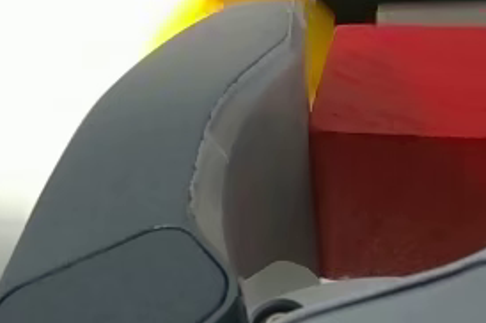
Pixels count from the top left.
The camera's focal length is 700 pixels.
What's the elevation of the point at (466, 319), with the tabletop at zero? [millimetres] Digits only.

152

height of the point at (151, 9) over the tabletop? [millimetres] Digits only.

0

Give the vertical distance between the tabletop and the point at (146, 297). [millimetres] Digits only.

148

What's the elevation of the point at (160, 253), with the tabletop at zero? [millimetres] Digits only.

142

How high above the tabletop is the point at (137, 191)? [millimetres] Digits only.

134

